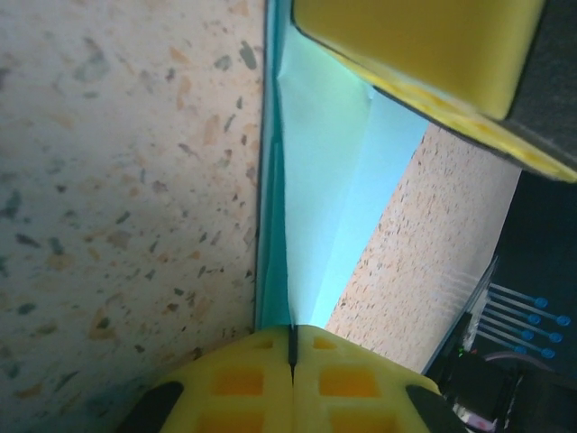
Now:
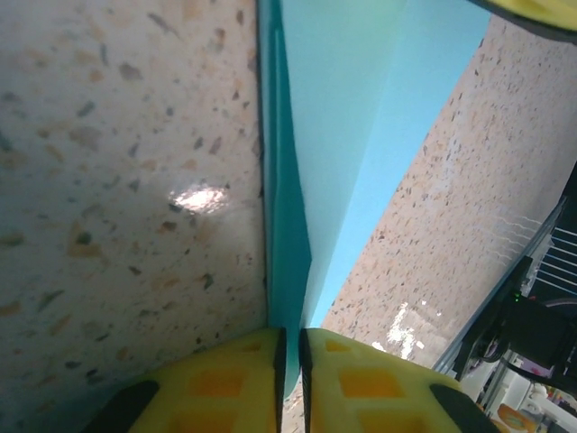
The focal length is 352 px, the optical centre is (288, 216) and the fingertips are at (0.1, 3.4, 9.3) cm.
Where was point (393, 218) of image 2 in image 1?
[353, 287]
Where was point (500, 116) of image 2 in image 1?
[439, 194]
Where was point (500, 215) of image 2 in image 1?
[444, 274]
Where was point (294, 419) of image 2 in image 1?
out of view
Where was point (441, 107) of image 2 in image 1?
[392, 192]
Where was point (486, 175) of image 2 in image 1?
[430, 243]
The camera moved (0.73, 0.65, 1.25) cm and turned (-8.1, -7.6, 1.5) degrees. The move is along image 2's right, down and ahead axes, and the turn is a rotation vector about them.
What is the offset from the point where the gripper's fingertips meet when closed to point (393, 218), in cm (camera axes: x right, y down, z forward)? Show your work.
Same point in image 1: (353, 287)
Lens distortion: small
Corrected for the turn = (353, 287) rotated by (8.1, 7.6, -1.5) degrees = (402, 235)
Parallax in y = 235 - 218 = 17 px
Pixels from centre = 235 - 216 = 19 px
Depth = (focal length · move down - pixels from centre · move ahead) / parallax = (352 · 0.65 - 19 · 1.25) / 17 = (228.8 - 23.75) / 17 = 205.05 / 17 = 12.1 cm
Right of the camera = (x - centre x) · depth / focal length = (393 - 288) · 12.1 / 352 = 3.6 cm
Down from the camera = (y - centre y) · depth / focal length = (218 - 216) · 12.1 / 352 = 0.1 cm
From the fingertips = (right, down, depth) - fingertips = (3.6, 0.1, 12.1) - (0.1, 3.4, 9.3) = (3.5, -3.3, 2.8) cm
Between the fingers? no
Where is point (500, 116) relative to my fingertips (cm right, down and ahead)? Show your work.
Same point in image 1: (439, 194)
Lens distortion: small
Corrected for the turn = (439, 194) rotated by (8.1, 7.6, -1.5) degrees = (501, 135)
Parallax in y = 135 - 116 = 19 px
Pixels from centre = 135 - 216 = -81 px
Depth = (focal length · move down - pixels from centre · move ahead) / parallax = (352 · 0.65 - (-81) · 1.25) / 19 = (228.8 - (-101.25)) / 19 = 330.05 / 19 = 17.4 cm
Right of the camera = (x - centre x) · depth / focal length = (500 - 288) · 17.4 / 352 = 10.5 cm
Down from the camera = (y - centre y) · depth / focal length = (116 - 216) · 17.4 / 352 = -4.9 cm
From the fingertips = (right, down, depth) - fingertips = (10.5, -4.9, 17.4) - (0.1, 3.4, 9.3) = (10.4, -8.3, 8.1) cm
Between the fingers? no
